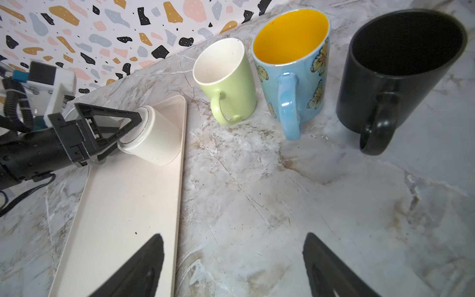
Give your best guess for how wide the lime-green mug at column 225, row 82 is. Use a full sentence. The lime-green mug at column 225, row 82 measures 7.7 cm across.
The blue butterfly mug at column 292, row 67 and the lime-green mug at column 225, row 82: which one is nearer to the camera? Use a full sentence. From the camera's viewpoint, the closer of the blue butterfly mug at column 292, row 67 and the lime-green mug at column 225, row 82 is the blue butterfly mug.
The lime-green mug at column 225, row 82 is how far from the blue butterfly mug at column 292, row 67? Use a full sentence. Going straight from the blue butterfly mug at column 292, row 67 to the lime-green mug at column 225, row 82 covers 8.6 cm.
